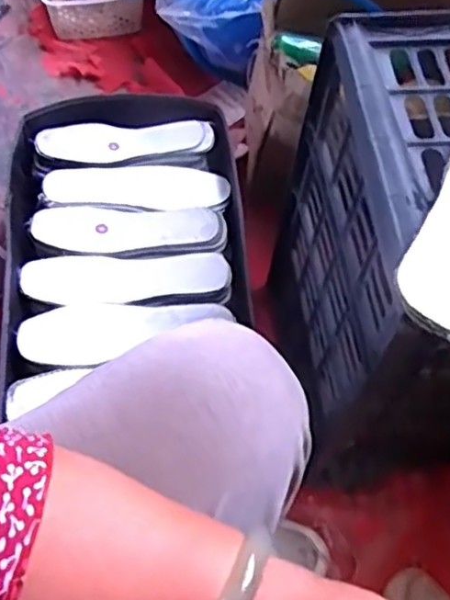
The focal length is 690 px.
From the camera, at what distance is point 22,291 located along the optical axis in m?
0.77

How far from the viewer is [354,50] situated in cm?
54.4

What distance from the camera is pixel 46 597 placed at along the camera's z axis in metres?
0.33

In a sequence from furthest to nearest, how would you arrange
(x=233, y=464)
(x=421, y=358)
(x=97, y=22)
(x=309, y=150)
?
(x=97, y=22) > (x=309, y=150) > (x=421, y=358) > (x=233, y=464)

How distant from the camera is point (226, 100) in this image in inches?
45.11

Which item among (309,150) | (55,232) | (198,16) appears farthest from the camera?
(198,16)

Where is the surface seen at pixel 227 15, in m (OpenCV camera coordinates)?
(0.005, -0.433, 1.003)

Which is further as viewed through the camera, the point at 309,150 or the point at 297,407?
the point at 309,150

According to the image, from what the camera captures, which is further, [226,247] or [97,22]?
[97,22]

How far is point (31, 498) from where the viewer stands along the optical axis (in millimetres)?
340

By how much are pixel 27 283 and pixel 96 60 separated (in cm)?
56.4

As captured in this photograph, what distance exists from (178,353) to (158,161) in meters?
0.53

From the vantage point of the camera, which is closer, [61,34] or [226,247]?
[226,247]

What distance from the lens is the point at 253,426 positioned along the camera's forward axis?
1.292 feet

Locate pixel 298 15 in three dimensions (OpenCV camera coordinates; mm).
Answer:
(102, -392, 916)

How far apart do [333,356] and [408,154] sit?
0.840 ft

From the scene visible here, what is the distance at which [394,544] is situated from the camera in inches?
32.84

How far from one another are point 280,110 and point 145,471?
0.58 m

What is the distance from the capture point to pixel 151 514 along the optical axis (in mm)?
351

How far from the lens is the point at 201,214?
0.84 m

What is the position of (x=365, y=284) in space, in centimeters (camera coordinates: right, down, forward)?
(11.4, -1.5, 57.4)

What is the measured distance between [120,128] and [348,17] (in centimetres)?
42.3

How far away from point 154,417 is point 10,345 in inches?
14.97
